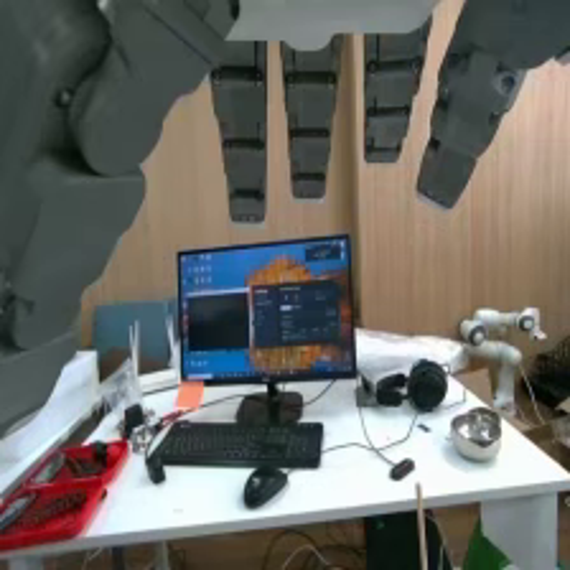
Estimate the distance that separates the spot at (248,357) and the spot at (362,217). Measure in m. Approx. 1.63 metres
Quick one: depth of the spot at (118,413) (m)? Approx. 1.13 metres
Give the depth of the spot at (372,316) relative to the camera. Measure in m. Approx. 2.53 metres
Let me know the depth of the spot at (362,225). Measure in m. Approx. 2.49 metres
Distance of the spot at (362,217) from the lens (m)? Approx. 2.48 metres
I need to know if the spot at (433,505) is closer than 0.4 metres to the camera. No
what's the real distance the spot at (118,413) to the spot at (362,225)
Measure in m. Approx. 1.85 metres
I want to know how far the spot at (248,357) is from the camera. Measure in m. Approx. 1.08 metres
